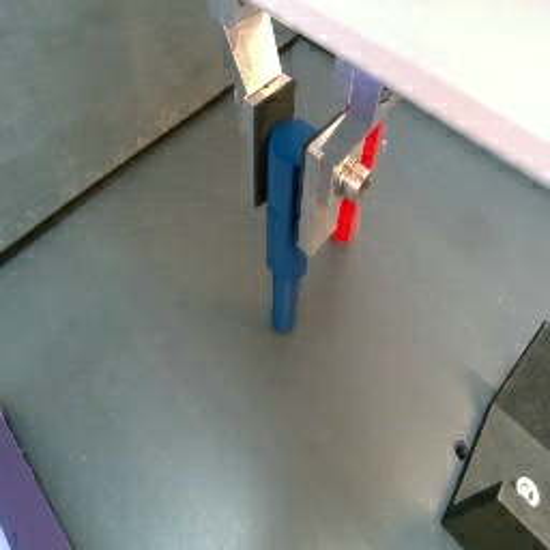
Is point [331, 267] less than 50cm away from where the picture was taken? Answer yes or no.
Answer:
Yes.
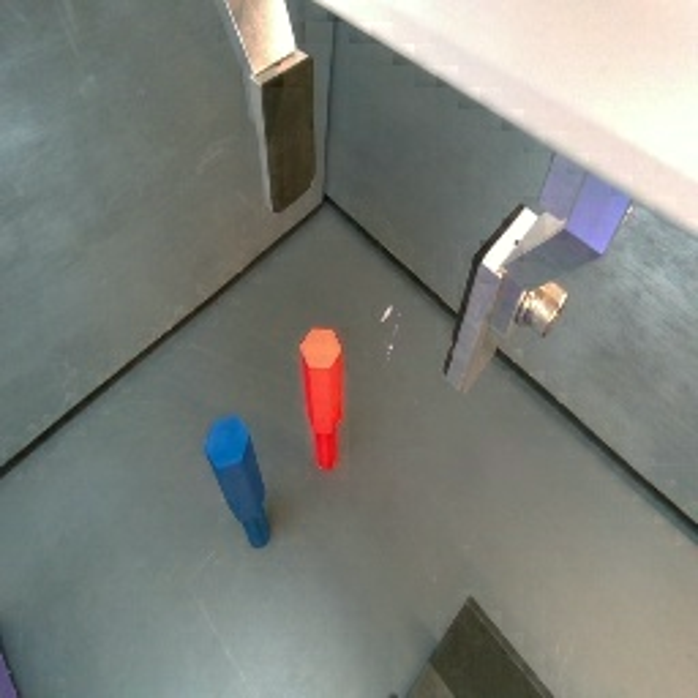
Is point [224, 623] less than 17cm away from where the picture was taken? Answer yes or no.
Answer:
No.
